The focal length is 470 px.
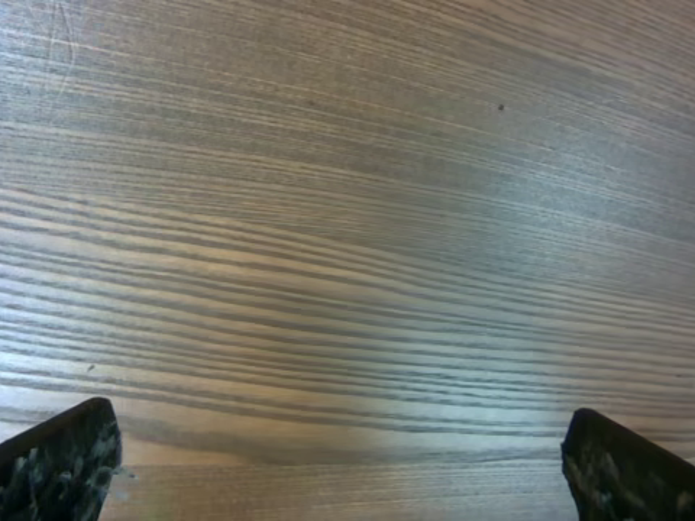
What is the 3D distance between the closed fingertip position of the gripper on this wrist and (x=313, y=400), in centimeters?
19.6

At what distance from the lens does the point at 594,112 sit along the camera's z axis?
0.269 meters

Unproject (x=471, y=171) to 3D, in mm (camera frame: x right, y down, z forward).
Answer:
(69, -49, 261)

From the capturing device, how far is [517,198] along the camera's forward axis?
27.4cm

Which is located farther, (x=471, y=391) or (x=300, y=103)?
(x=471, y=391)

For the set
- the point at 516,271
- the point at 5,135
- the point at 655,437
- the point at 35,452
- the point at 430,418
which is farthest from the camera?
the point at 655,437

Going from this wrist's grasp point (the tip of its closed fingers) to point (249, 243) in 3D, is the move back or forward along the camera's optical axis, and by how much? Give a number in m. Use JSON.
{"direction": "forward", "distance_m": 0.146}

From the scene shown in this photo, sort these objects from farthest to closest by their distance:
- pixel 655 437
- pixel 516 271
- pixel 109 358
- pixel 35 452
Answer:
1. pixel 655 437
2. pixel 516 271
3. pixel 109 358
4. pixel 35 452

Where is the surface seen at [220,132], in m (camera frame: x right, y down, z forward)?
(-0.059, -0.060, 0.220)

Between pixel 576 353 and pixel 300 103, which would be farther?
pixel 576 353

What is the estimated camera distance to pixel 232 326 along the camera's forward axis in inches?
9.98

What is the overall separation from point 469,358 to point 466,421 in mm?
51

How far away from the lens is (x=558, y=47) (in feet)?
0.820

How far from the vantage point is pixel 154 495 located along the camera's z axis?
27.6 centimetres

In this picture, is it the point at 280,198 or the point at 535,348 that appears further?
the point at 535,348

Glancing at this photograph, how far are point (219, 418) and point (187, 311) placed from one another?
7.0 cm

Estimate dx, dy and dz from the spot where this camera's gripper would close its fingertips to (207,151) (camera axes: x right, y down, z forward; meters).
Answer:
(-0.065, -0.085, 0.126)

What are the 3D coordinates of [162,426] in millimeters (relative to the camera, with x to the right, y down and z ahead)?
(-104, 93, 262)

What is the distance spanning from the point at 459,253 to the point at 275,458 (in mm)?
169

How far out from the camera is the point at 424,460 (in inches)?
12.79

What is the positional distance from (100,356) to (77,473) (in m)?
0.178

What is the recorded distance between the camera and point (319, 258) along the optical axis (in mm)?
254

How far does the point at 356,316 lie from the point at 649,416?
0.276 meters

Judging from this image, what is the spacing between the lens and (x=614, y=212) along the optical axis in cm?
29.6

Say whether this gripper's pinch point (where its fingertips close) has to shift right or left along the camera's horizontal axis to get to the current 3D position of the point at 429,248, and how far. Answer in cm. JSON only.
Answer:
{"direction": "right", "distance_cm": 4.7}

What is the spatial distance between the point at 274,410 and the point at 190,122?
167 mm

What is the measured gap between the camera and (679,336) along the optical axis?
35.2 cm
